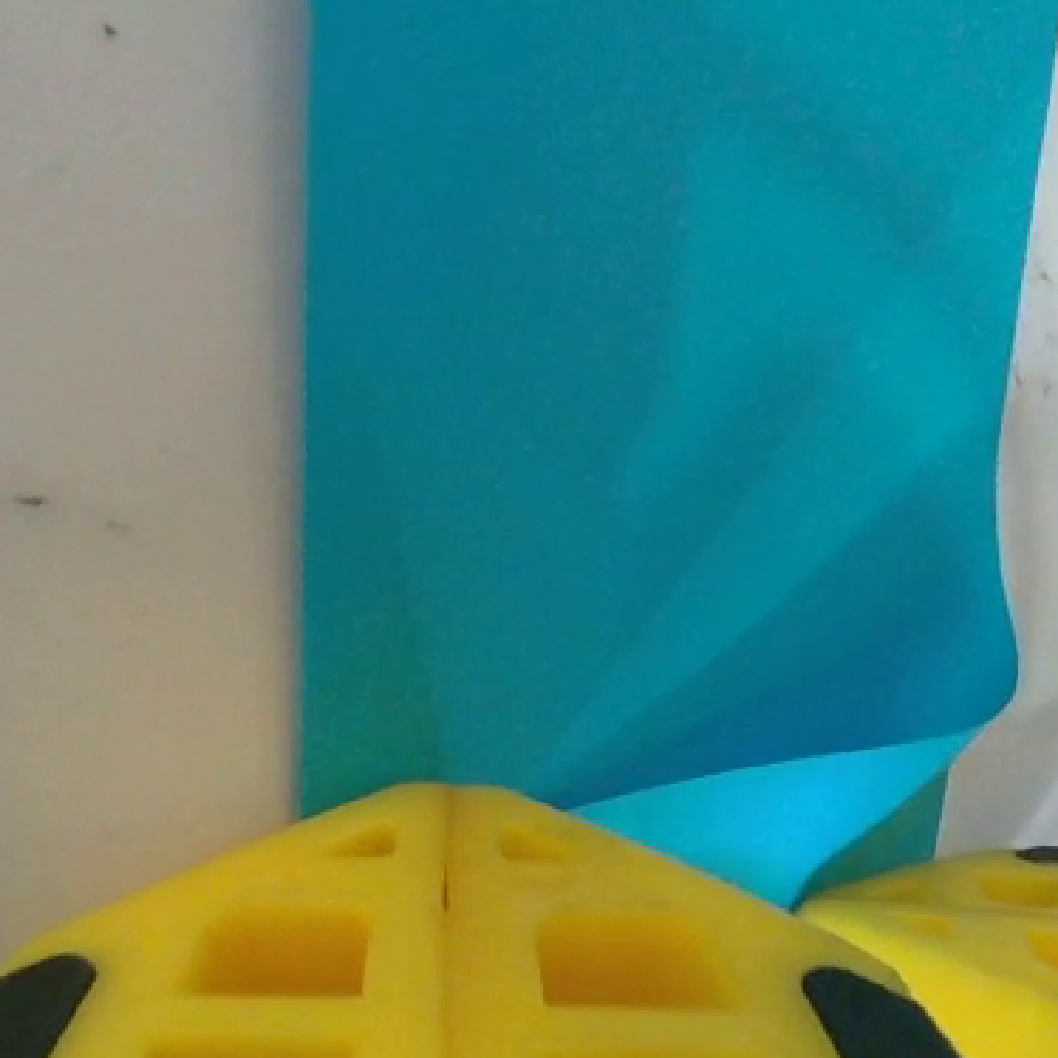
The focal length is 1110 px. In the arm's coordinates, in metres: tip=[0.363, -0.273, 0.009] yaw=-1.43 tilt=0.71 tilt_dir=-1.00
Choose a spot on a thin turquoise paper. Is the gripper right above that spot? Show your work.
Thin turquoise paper: at (680, 103)
Going straight down, the gripper lands at: (446, 846)
Offset right in the picture ≈ 0.024 m
Offset up in the picture ≈ 0.062 m
Picture right, in the arm's axes = (cos(yaw), sin(yaw)) = (cos(-1.43), sin(-1.43)) = (0.140, -0.990)
Picture up, in the arm's axes = (-sin(yaw), cos(yaw)) = (0.990, 0.140)
Move = offset right × picture right + offset up × picture up = 0.024 × (0.140, -0.990) + 0.062 × (0.990, 0.140) = (0.065, -0.015) m
Goal = tip + move = (0.363, -0.273) + (0.065, -0.015) = (0.428, -0.288) m
Distance to move = √(0.065² + (-0.015)²) = 0.067 m
Lined up (within 0.02 m)? 0.067 ≥ 0.02, so no
